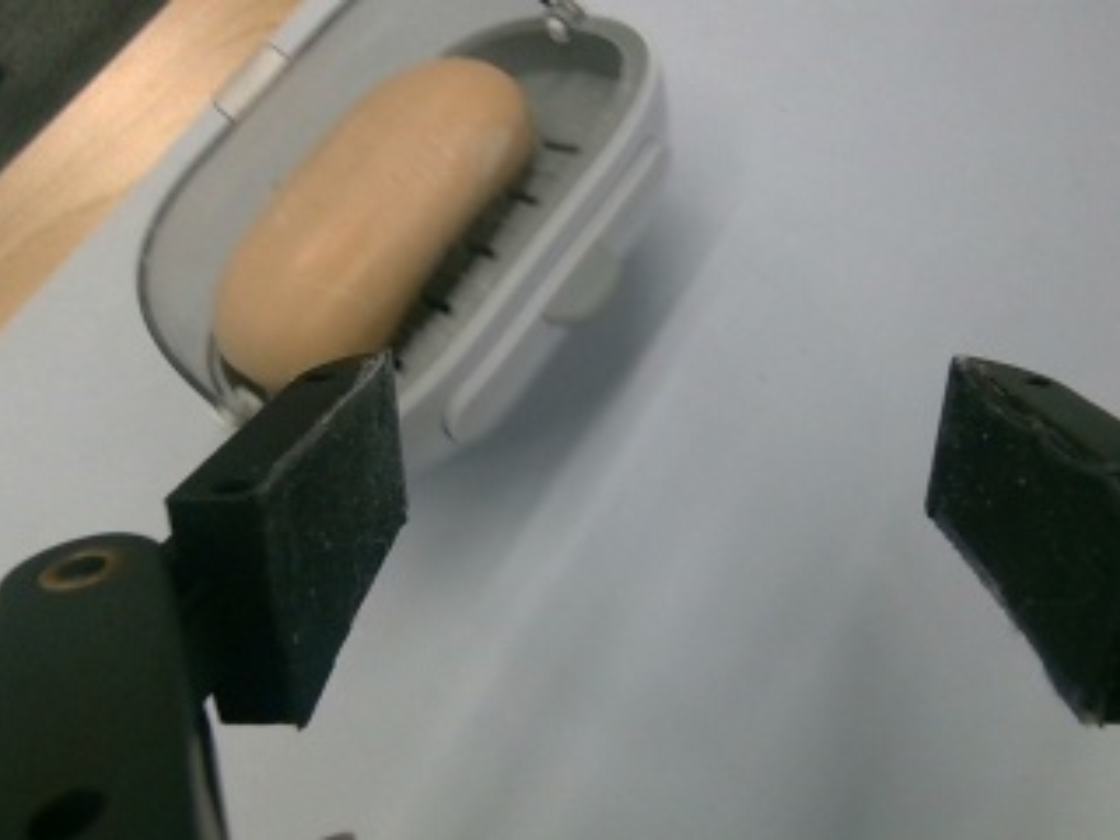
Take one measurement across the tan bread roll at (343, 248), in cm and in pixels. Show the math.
True span ~ 8.6 cm
Endpoints: (246, 373), (487, 64)
Apparent span = sqrt((487 - 246)**2 + (373 - 64)**2) = 392 px
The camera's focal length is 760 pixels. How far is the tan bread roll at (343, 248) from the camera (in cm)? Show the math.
Depth = focal length * true span / apparent span = 760 * 8.6 / 392 = 16.7 cm
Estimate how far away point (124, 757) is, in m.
0.052
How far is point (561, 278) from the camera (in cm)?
15.8
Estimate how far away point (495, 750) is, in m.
0.183
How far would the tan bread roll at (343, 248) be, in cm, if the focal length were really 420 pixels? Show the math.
Depth = focal length * true span / apparent span = 420 * 8.6 / 392 = 9.2 cm
